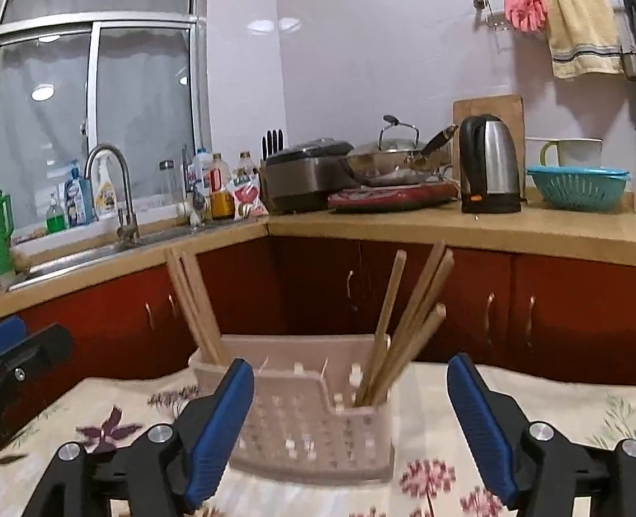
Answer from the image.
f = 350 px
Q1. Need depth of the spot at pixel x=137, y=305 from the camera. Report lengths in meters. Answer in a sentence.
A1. The depth of the spot at pixel x=137, y=305 is 0.771 metres.

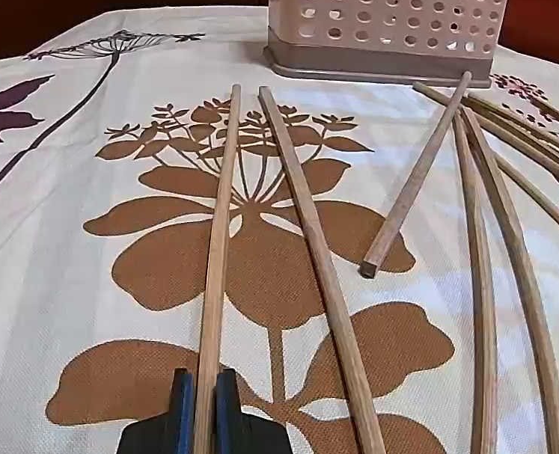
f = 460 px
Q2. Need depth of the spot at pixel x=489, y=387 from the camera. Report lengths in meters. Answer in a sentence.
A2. The depth of the spot at pixel x=489, y=387 is 0.132 metres.

